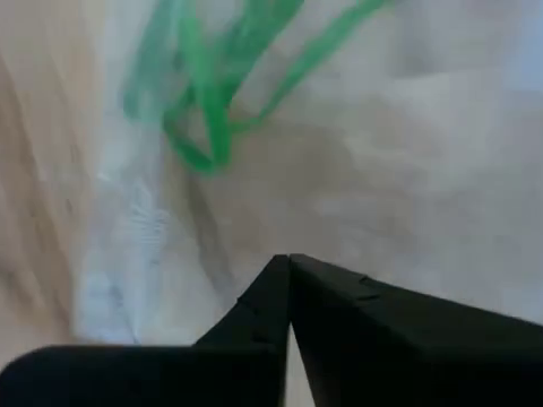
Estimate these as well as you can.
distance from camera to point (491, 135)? 4.5 inches or so.
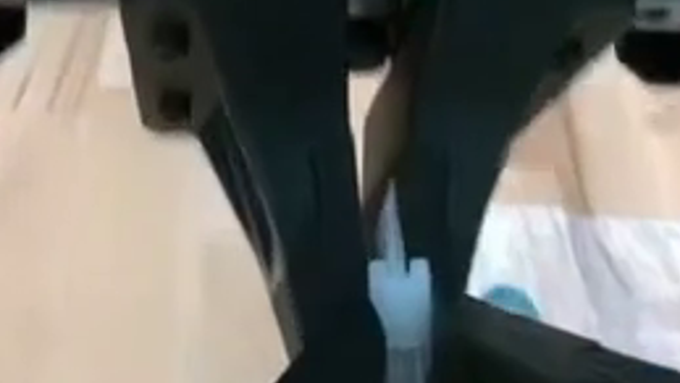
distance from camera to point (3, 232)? 12.8 inches or so.
